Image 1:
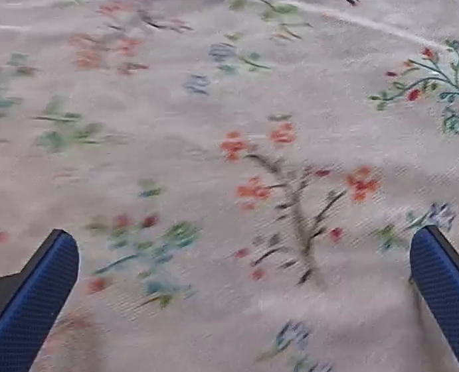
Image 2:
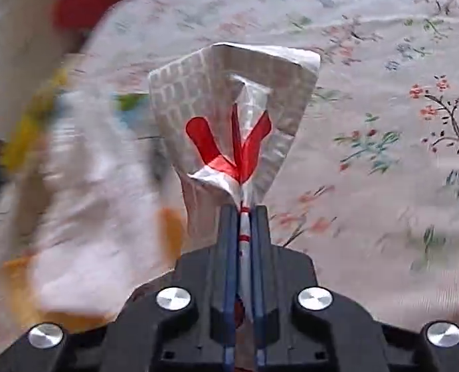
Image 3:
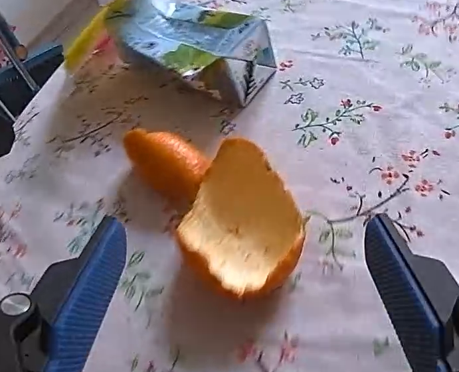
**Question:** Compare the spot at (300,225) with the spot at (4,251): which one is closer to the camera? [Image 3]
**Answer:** The spot at (300,225) is the nearer one.

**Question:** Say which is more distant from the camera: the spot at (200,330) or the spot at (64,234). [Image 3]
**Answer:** The spot at (64,234) is the more distant one.

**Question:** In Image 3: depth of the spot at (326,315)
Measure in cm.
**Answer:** 17.0cm, roughly.

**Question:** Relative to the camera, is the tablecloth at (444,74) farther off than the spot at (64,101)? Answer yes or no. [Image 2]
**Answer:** no

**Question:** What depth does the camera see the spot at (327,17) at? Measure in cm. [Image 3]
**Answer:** Maybe 28.4cm.

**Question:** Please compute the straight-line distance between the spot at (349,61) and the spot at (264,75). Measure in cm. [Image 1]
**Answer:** ~3.3cm

